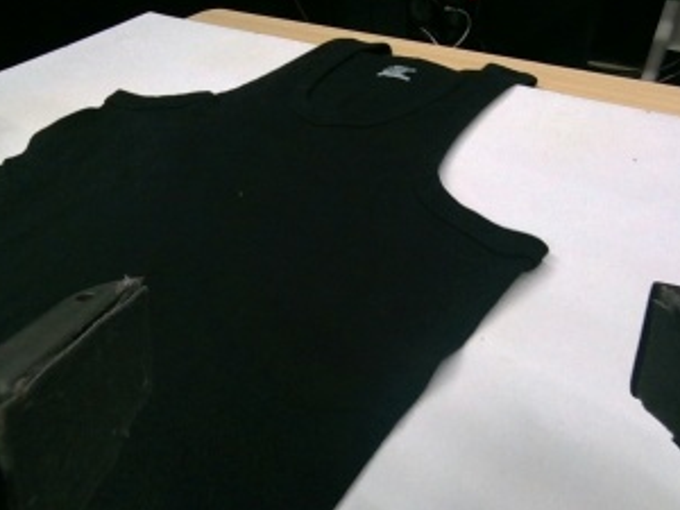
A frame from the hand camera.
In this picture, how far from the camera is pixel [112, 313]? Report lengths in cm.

I'd estimate 7.6 cm.

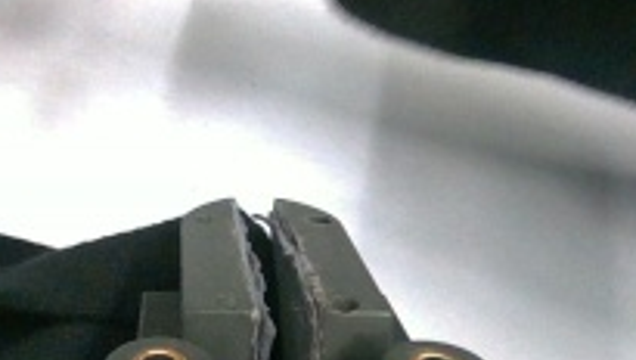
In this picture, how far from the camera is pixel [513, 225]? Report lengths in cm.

I'd estimate 17.4 cm.

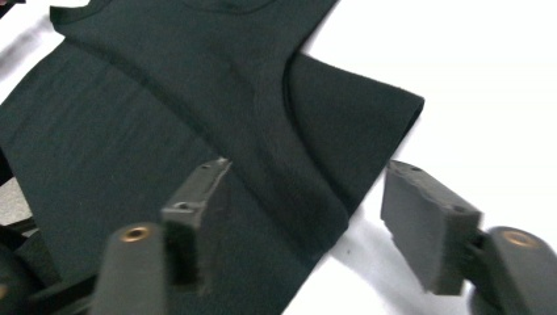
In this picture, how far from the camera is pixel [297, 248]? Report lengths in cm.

I'd estimate 12.6 cm.

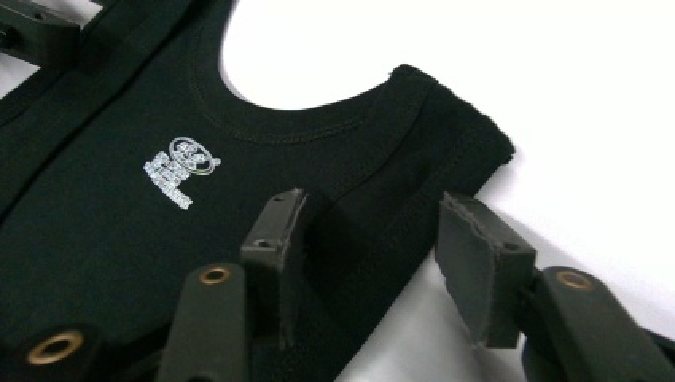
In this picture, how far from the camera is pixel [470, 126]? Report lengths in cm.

I'd estimate 9.7 cm.

